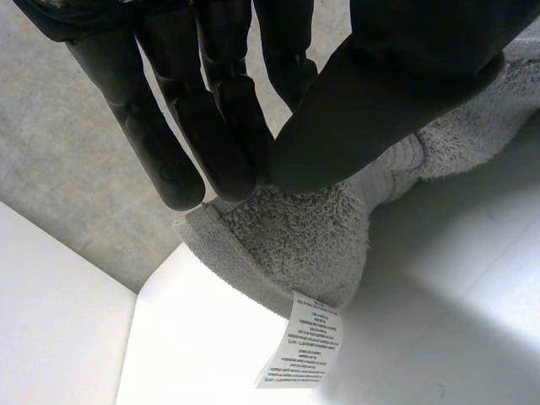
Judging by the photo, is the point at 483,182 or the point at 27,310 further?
the point at 27,310

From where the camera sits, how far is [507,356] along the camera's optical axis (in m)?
0.14

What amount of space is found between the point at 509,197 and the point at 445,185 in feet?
0.14

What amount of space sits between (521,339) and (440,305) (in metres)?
0.04

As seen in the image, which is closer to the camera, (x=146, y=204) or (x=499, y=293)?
(x=499, y=293)

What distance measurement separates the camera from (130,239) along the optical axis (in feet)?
2.17

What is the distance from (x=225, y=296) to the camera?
1.256ft

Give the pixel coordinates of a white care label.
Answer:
(304, 349)

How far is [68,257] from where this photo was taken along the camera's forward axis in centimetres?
59.8

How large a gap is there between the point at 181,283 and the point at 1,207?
1.136ft

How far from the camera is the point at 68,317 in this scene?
0.48 m

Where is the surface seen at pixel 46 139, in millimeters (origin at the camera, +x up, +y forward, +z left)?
(116, 579, 395)

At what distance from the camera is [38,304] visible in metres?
0.46

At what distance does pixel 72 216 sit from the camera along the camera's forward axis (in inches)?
24.45

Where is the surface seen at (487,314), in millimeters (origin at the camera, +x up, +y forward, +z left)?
(-51, 154, -102)

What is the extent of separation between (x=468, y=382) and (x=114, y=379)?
458 mm

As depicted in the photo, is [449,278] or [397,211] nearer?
[449,278]

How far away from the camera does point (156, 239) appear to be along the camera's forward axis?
675mm
